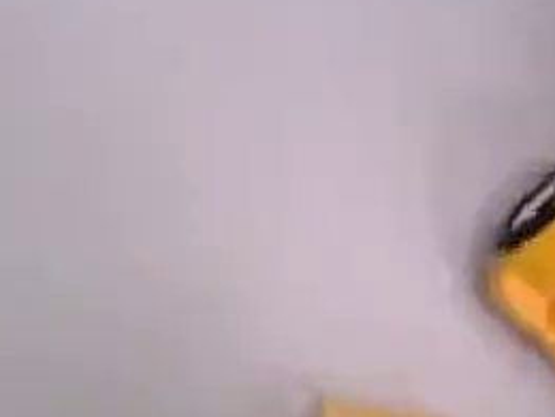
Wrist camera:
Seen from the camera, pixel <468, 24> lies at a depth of 0.212 metres.
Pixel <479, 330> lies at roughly 0.204 metres from the camera.
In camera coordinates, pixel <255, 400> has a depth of 0.196 metres.
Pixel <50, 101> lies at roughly 0.200 metres from the camera.
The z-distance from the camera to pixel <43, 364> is 0.192 metres.
